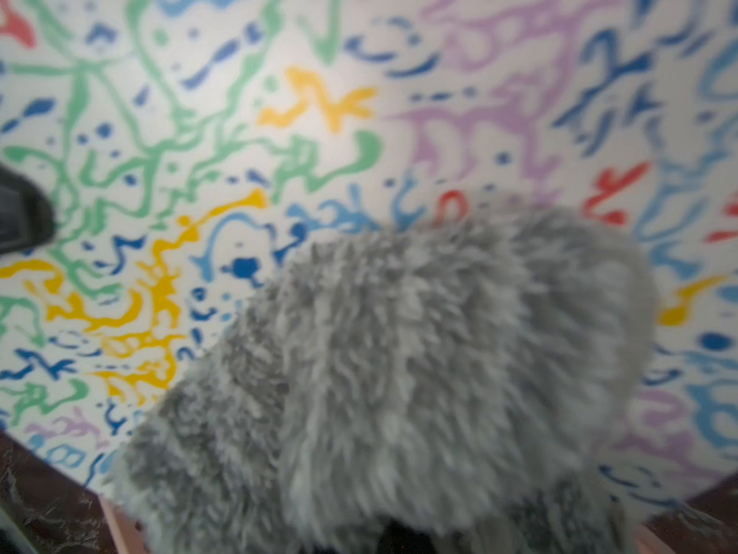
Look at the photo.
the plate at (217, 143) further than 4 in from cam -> no
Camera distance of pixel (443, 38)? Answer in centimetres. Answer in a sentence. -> Pixel (443, 38) is at a depth of 5.7 cm.
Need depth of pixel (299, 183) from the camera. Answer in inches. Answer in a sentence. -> Pixel (299, 183) appears at a camera distance of 2.8 in.
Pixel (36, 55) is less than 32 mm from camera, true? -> no
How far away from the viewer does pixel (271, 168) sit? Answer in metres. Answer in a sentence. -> The depth of pixel (271, 168) is 0.070 m.
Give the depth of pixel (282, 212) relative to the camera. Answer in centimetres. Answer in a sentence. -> The distance from the camera to pixel (282, 212) is 7.4 cm.
